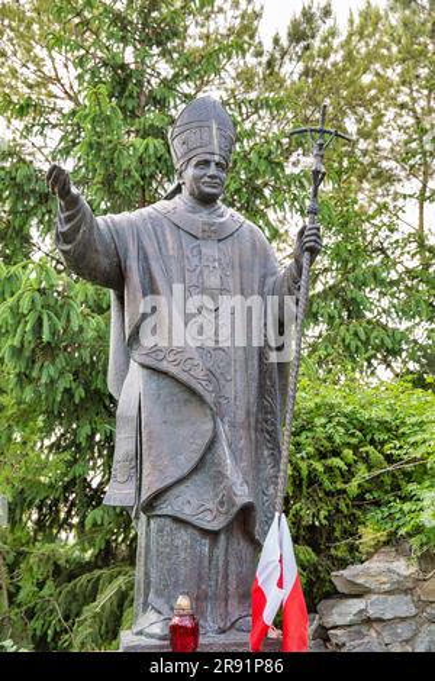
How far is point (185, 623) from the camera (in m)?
3.709
